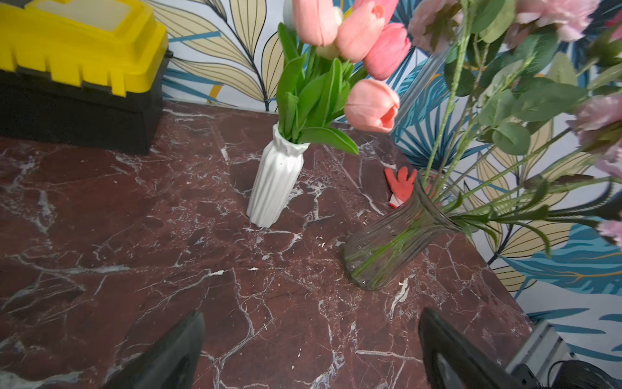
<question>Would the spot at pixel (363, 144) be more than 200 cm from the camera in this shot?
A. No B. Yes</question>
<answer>A</answer>
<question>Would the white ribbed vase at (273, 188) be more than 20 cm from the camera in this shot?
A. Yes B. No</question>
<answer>A</answer>
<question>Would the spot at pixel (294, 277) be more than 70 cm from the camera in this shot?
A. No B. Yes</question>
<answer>A</answer>
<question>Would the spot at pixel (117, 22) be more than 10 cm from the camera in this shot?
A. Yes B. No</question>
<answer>A</answer>
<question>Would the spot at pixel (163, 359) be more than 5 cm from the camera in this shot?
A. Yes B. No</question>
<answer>A</answer>
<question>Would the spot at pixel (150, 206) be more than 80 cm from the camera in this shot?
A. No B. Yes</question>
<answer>A</answer>
